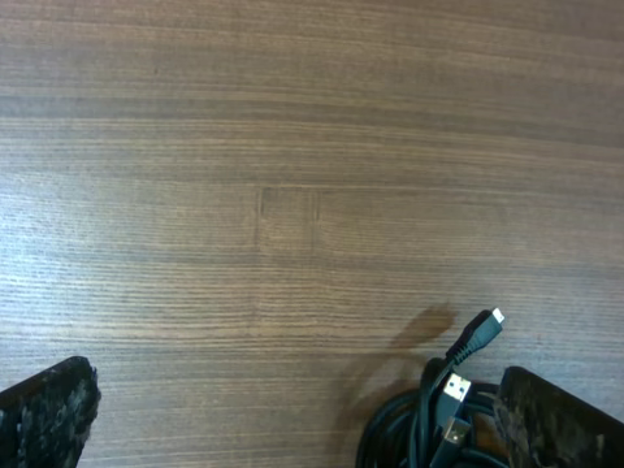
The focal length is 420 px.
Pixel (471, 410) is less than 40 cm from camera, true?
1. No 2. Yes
2.
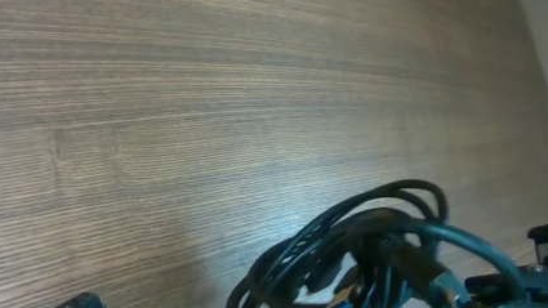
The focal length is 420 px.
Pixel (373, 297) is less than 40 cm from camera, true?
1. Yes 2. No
1.
